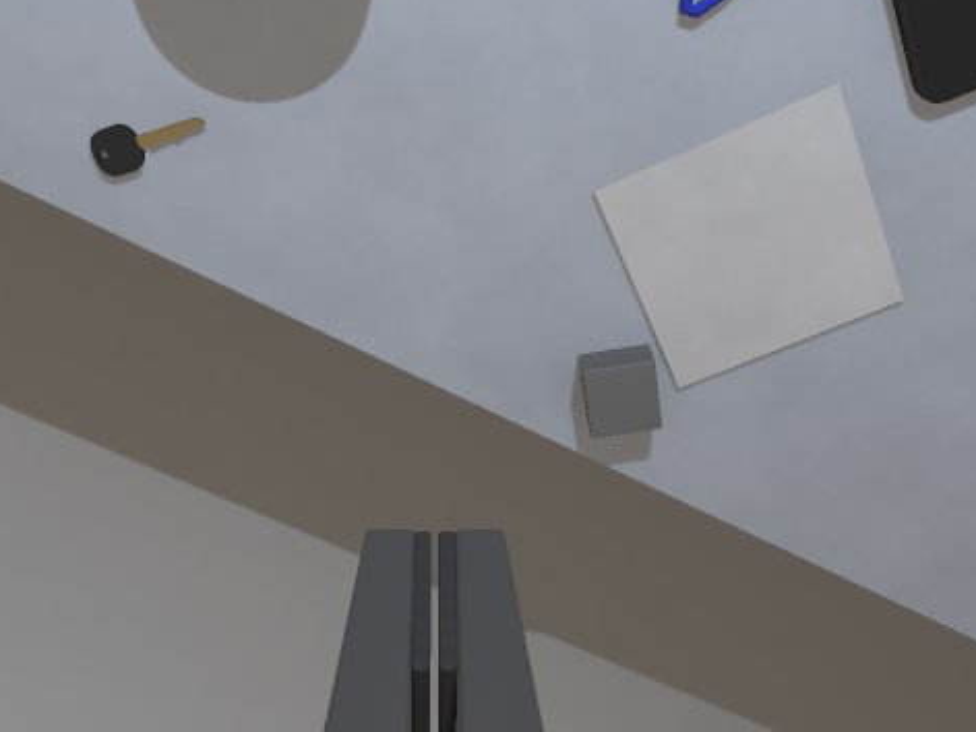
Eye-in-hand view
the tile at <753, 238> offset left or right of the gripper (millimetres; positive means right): 137
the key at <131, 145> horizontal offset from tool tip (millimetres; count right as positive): -128
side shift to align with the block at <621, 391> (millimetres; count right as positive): 82
